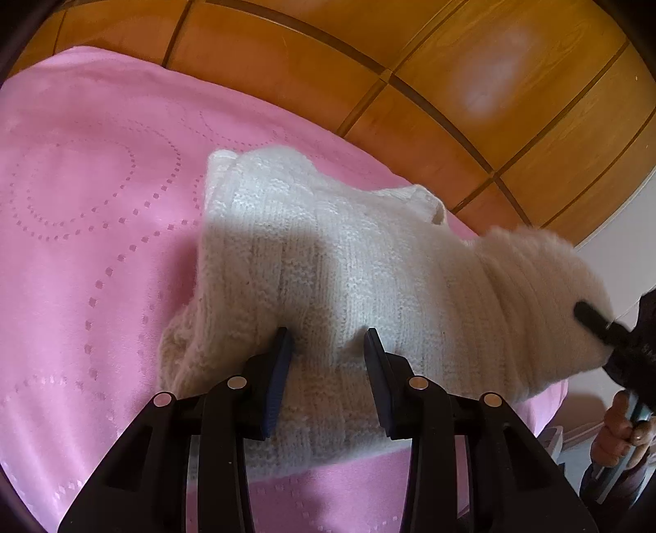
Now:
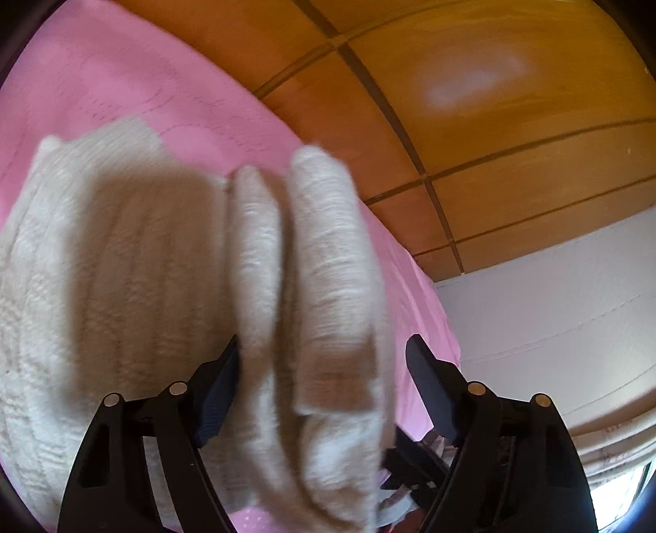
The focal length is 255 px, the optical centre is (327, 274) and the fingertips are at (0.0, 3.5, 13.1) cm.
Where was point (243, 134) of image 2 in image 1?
[348, 163]
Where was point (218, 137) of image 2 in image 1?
[335, 164]
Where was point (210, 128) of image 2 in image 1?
[327, 159]
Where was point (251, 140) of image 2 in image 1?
[355, 167]
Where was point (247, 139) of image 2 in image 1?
[353, 166]
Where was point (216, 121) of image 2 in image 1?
[328, 155]
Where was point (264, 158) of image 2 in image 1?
[374, 179]
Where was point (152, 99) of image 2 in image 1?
[274, 139]
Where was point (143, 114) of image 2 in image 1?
[281, 146]
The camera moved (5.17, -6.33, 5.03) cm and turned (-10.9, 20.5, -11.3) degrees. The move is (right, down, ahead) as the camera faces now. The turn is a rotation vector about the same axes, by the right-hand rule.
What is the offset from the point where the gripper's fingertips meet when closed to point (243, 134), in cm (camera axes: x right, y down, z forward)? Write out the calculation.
Same point in image 1: (348, 163)
Lens distortion: too large to triangulate
Depth: about 26.7 cm
Right of the camera: about -10.3 cm
Down from the camera: about -17.3 cm
From the fingertips = (right, down, depth) - fingertips = (-10.3, -17.3, 26.7) - (0.0, 3.5, 13.1) = (-10.3, -20.8, 13.6) cm
Between the fingers? no
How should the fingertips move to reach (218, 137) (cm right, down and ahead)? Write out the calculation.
Same point in image 1: (335, 164)
Lens distortion: too large to triangulate
Depth: about 22.6 cm
Right of the camera: about -11.6 cm
Down from the camera: about -14.7 cm
From the fingertips = (right, down, depth) - fingertips = (-11.6, -14.7, 22.6) - (0.0, 3.5, 13.1) = (-11.6, -18.2, 9.5) cm
Between the fingers? no
